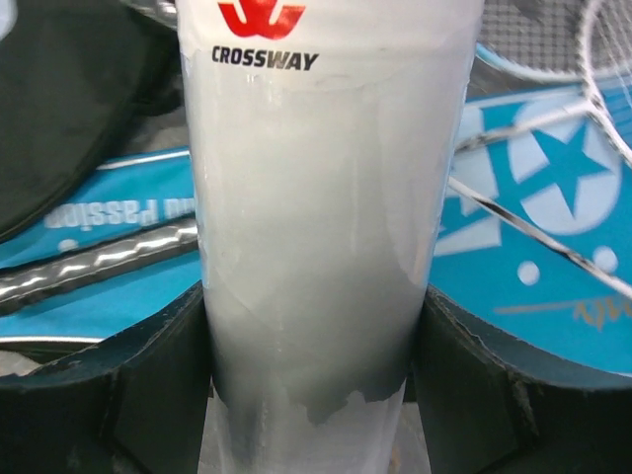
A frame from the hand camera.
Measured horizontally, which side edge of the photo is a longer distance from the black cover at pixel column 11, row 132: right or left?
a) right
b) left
a
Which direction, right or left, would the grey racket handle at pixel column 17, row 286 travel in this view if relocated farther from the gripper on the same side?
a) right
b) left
b
